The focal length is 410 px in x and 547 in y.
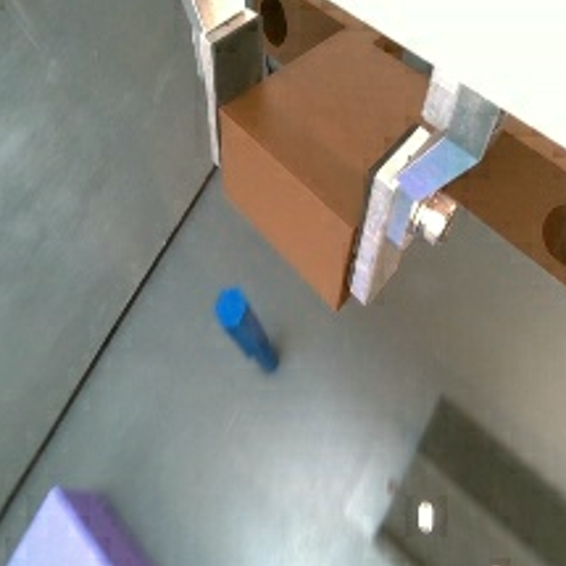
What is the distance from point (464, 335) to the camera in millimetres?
327

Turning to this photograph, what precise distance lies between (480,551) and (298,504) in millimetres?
127

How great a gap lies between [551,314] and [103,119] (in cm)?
39.8

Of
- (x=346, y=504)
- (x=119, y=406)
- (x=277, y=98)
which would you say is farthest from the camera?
(x=119, y=406)

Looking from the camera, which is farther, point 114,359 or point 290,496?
point 114,359

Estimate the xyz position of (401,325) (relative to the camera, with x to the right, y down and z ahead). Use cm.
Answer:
(9.7, 2.6, 34.1)

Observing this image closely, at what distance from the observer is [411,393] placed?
323mm

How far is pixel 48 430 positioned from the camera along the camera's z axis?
37.8 centimetres

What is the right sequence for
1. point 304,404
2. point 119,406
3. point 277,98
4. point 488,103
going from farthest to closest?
point 119,406
point 304,404
point 277,98
point 488,103

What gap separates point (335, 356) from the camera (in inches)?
13.62

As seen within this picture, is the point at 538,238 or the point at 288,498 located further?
the point at 288,498

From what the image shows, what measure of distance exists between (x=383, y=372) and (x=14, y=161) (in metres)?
0.340

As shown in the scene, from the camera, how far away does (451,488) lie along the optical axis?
0.290 m

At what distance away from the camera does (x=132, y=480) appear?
0.354m

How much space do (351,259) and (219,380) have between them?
252mm

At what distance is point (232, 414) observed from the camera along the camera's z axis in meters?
0.351

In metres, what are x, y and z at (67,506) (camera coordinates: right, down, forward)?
(-0.162, 0.126, 0.302)

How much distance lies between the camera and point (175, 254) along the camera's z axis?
416 mm

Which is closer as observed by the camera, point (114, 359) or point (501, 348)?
point (501, 348)

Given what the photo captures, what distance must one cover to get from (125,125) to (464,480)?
0.365 meters

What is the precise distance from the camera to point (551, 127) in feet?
0.214

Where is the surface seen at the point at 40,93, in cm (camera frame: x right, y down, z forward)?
(-21.2, -12.5, 35.3)

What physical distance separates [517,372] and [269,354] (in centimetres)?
18.7
